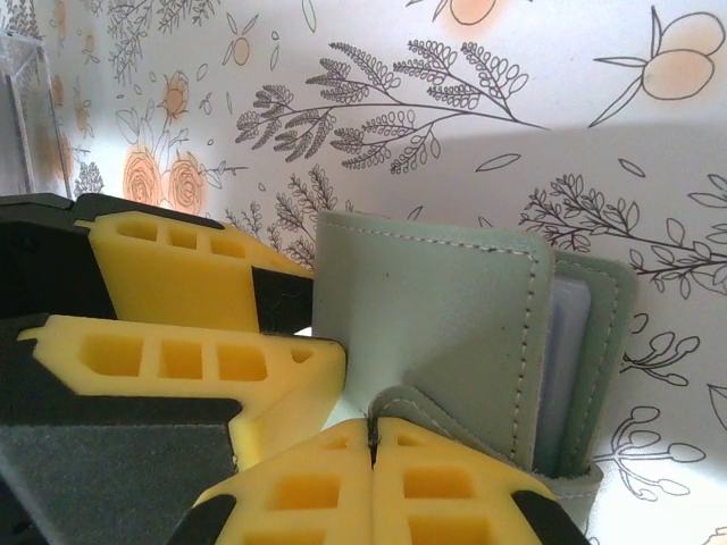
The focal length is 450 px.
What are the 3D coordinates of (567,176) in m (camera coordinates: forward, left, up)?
(0.097, -0.044, 0.021)

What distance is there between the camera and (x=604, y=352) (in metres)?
0.088

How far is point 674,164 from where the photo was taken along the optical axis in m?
0.084

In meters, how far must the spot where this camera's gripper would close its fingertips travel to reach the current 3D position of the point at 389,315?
0.027

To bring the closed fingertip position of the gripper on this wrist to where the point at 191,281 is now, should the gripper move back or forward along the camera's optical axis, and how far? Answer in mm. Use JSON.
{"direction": "forward", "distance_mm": 25}

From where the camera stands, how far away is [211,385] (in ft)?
0.267

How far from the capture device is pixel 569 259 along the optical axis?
0.304ft

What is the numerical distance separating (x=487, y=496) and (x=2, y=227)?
0.371 feet

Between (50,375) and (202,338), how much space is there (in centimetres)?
2.7

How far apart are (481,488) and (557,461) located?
39 mm

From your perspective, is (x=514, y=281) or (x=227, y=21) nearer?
(x=514, y=281)

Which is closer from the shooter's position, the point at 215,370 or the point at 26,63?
the point at 215,370

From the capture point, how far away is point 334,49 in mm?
132

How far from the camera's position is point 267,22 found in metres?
0.148

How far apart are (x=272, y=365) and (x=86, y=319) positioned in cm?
3.6

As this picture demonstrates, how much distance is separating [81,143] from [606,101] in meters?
0.277

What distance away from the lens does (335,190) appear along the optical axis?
139 mm

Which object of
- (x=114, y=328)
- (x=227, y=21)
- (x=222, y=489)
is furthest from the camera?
(x=227, y=21)

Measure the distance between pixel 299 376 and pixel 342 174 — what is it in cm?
6.8

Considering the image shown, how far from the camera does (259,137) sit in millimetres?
158

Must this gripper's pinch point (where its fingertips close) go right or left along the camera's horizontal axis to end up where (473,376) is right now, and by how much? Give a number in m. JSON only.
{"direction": "right", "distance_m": 0.019}

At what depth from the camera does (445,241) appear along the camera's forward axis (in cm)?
8.4

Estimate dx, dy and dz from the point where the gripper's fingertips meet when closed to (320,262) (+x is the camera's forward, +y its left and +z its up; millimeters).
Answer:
(26, 14, 38)

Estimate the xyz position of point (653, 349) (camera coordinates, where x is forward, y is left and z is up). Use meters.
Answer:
(0.091, -0.059, -0.016)

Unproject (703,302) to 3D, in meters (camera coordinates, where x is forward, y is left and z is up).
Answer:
(0.084, -0.065, -0.006)

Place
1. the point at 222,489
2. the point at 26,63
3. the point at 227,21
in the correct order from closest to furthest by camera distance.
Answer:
the point at 222,489
the point at 227,21
the point at 26,63

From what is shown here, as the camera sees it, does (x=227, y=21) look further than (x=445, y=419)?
Yes
